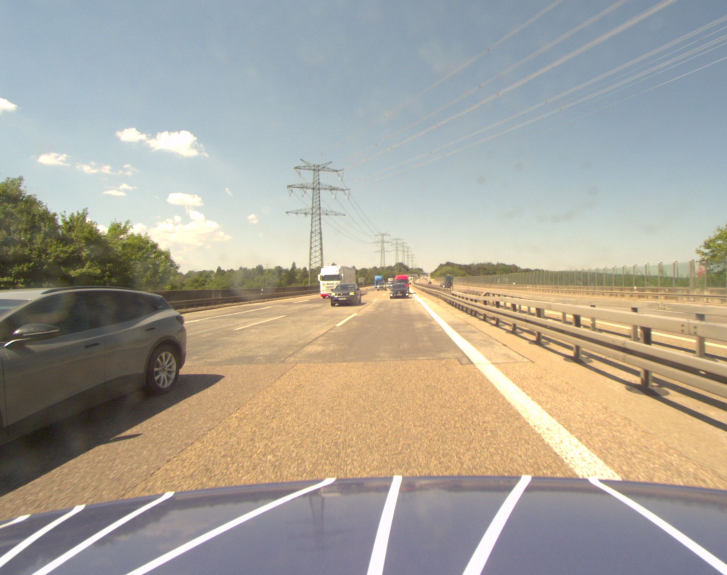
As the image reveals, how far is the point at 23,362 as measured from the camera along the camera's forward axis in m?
3.88

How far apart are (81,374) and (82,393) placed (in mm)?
211

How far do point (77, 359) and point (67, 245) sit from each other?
80.8 feet

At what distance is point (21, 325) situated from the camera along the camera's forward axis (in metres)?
4.15

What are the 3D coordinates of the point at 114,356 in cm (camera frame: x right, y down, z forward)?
(-299, 84, 495)

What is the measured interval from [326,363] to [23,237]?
903 inches

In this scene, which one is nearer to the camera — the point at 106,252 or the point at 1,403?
the point at 1,403

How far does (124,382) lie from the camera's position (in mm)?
5137

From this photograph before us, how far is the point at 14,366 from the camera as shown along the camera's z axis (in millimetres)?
3834

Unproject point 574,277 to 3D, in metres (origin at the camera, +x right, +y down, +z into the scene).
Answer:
(30.94, -1.50, 52.42)

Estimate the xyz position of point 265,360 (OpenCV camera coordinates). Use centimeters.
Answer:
(-214, 164, 886)

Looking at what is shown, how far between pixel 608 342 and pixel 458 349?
4.05 meters

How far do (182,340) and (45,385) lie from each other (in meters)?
2.40

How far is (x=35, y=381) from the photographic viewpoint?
397 centimetres

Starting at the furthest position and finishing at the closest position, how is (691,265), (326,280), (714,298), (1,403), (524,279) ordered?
(524,279), (326,280), (691,265), (714,298), (1,403)

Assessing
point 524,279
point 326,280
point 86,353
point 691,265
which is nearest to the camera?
point 86,353

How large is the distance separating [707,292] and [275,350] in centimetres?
3542

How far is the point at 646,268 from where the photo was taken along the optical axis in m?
36.0

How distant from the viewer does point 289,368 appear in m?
7.87

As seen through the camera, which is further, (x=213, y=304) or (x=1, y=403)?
(x=213, y=304)

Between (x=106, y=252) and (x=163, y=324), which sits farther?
(x=106, y=252)

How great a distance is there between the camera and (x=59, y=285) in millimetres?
22923

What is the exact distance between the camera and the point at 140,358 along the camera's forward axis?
17.7 ft
